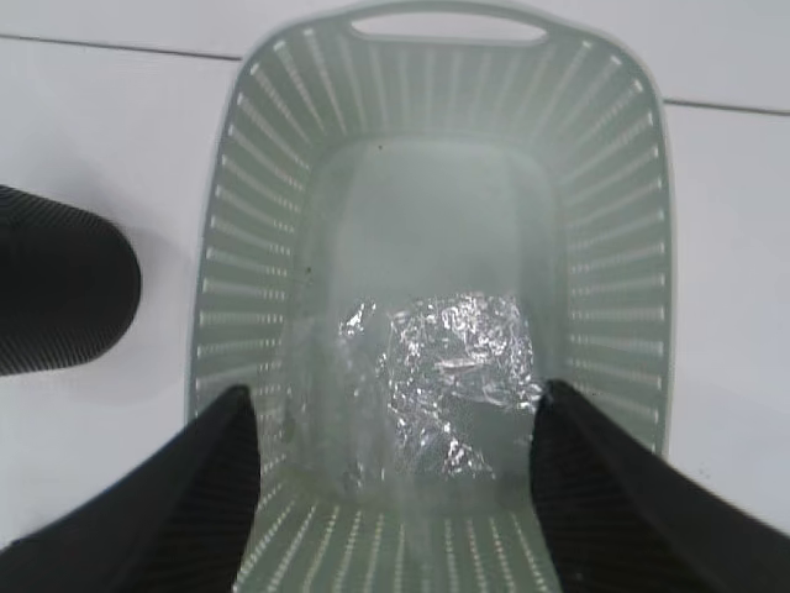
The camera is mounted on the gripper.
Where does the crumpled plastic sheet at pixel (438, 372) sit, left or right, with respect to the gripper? With the gripper as reference, the crumpled plastic sheet at pixel (438, 372) sits to the right.
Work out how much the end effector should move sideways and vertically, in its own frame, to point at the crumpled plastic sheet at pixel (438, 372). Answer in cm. The in-plane displacement from the gripper axis to the crumpled plastic sheet at pixel (438, 372) amounts to 2.4cm to the right and 8.5cm down.
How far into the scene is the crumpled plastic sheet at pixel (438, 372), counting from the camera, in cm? Judging by eye, the crumpled plastic sheet at pixel (438, 372) is 28.2cm from the camera.
